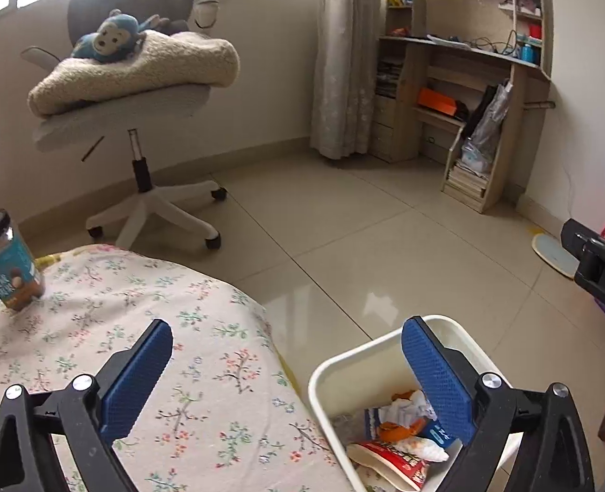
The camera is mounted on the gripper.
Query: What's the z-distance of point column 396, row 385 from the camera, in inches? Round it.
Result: ~15 in
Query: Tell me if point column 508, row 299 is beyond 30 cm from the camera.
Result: Yes
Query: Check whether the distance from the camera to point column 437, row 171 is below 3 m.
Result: Yes
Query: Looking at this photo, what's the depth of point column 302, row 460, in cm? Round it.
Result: ~21 cm
